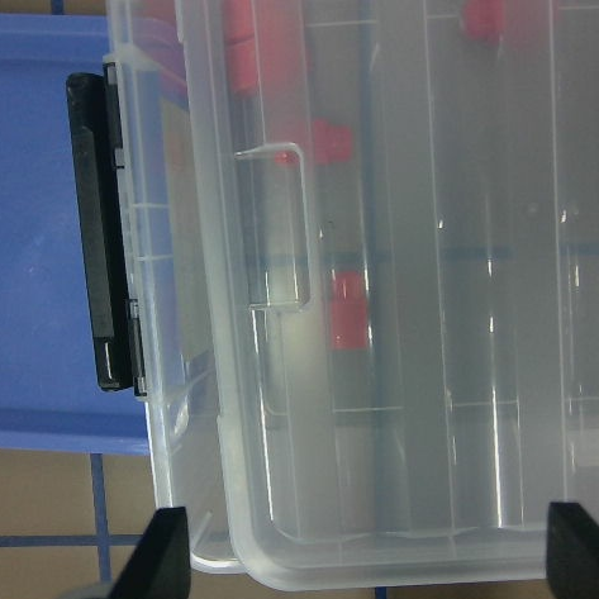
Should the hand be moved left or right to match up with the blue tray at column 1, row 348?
left
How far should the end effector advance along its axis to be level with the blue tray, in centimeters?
32.3
